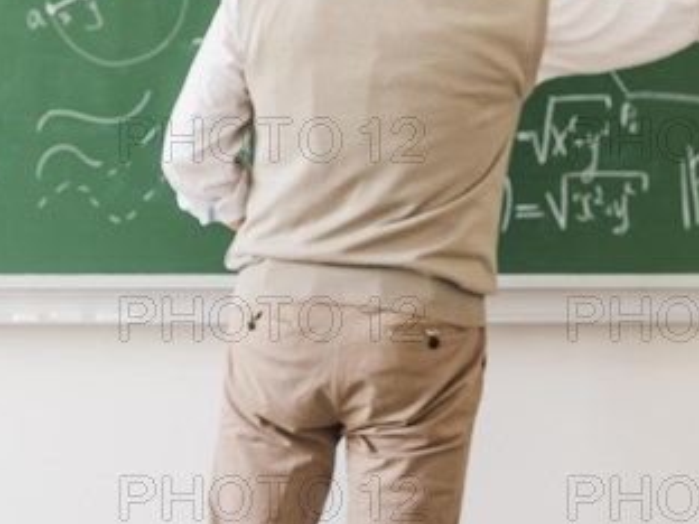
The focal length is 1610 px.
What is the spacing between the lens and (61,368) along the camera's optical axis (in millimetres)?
3002

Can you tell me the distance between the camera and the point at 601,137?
2.99 m

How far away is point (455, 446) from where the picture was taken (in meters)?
2.48

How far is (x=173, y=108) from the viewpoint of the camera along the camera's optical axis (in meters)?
2.91

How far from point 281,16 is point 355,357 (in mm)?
533

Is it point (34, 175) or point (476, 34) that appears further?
point (34, 175)

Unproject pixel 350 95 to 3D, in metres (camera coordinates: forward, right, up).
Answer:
(2.43, 0.00, 0.25)

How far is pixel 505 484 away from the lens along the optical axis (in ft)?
10.0

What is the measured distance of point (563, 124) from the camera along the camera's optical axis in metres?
2.99

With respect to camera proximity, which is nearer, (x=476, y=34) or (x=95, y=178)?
(x=476, y=34)

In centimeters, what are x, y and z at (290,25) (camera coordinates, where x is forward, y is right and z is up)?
(245, -9, 36)

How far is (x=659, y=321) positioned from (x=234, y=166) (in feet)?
2.91

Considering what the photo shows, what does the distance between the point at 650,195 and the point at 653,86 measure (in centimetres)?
20

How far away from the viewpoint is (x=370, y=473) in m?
2.47

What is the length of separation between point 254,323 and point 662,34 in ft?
2.83

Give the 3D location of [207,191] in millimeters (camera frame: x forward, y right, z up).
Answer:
(2687, -238, 118)

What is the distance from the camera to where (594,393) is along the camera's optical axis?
10.00 ft

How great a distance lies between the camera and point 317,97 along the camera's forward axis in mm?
2445

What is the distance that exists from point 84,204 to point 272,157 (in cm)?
58

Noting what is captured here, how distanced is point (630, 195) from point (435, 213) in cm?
68

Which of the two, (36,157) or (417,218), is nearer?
(417,218)
